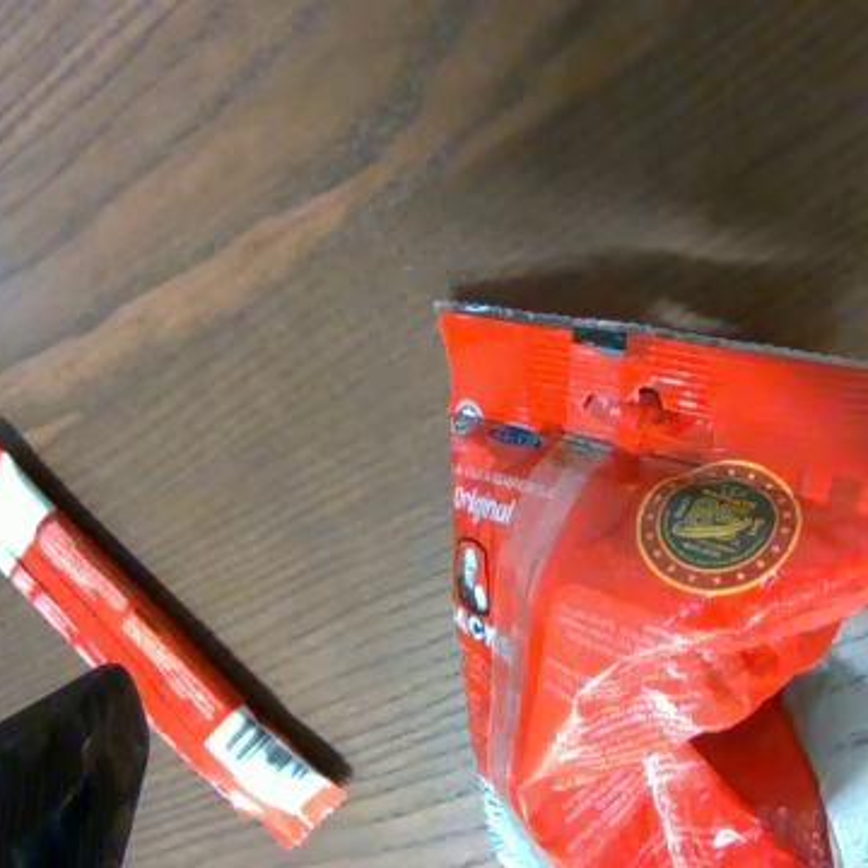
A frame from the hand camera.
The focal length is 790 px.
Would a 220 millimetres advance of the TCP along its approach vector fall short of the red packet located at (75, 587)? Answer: no
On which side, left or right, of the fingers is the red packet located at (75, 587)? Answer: left
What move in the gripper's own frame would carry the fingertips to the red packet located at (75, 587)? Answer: 133 millimetres left, then 69 millimetres down, then 121 millimetres forward
